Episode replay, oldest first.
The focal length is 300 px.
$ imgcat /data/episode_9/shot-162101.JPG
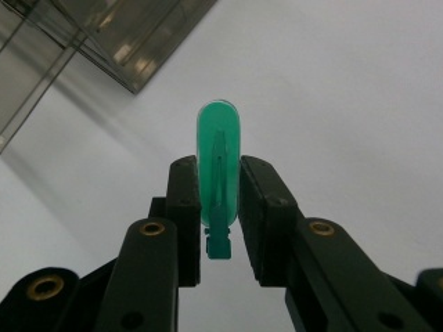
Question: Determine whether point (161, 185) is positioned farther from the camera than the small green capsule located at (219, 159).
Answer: yes

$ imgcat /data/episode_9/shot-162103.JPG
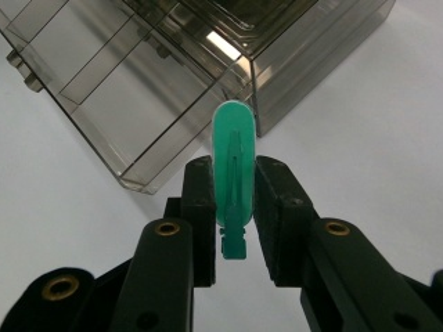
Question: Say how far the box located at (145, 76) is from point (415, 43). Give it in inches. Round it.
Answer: 8

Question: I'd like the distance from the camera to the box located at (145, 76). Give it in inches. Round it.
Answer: 10

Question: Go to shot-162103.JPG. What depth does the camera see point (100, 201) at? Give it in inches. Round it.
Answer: 9

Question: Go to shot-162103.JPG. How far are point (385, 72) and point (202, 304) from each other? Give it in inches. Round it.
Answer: 8

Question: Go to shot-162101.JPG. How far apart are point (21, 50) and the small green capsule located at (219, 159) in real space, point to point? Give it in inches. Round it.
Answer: 4

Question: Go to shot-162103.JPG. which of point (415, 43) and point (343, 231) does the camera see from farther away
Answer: point (415, 43)

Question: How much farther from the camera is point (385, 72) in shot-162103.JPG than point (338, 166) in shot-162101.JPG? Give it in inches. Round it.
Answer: 1

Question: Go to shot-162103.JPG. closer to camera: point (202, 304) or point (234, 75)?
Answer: point (234, 75)

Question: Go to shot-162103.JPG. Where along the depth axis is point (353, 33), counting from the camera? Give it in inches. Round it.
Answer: 8

